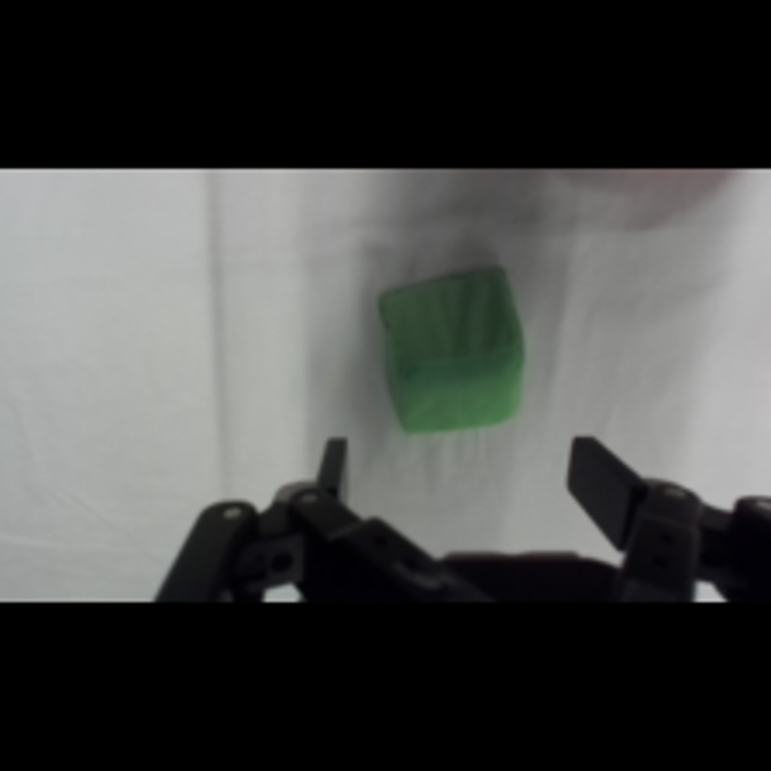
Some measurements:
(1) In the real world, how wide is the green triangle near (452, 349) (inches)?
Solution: Best guess: 3.1 inches.
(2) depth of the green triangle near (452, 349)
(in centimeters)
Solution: 24.0 centimeters, roughly.
